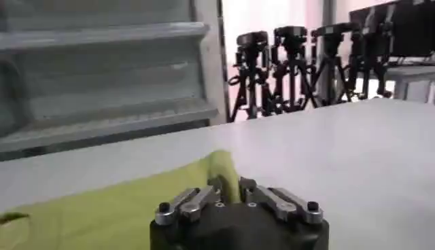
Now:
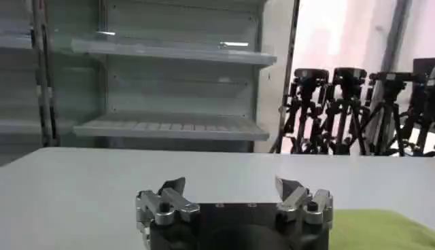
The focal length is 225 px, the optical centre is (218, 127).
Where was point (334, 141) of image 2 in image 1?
[288, 105]
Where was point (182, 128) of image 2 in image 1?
[125, 121]
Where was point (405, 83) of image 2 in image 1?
[343, 34]
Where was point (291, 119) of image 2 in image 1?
[243, 90]
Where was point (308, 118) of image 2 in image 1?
[256, 85]
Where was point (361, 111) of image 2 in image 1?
[309, 70]
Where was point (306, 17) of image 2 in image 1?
out of view
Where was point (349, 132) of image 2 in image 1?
[301, 92]
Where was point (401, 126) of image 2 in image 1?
[346, 79]
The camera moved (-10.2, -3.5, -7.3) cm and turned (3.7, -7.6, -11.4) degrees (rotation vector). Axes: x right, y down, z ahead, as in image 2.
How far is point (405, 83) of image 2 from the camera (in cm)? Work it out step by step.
Match in image 1: (343, 34)
Lens distortion: small
Corrected for the turn = (343, 34) rotated by (-3.7, 7.6, 11.4) degrees = (398, 74)
Parallax in y = 74 - 83 = -9 px, too small to triangulate
Estimated depth ≈ 126.2 cm
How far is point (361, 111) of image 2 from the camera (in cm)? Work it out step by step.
Match in image 1: (309, 70)
Lens distortion: small
Corrected for the turn = (309, 70) rotated by (-3.7, 7.6, 11.4) degrees = (353, 105)
Parallax in x = 353 - 361 = -8 px, too small to triangulate
Estimated depth ≈ 147.3 cm
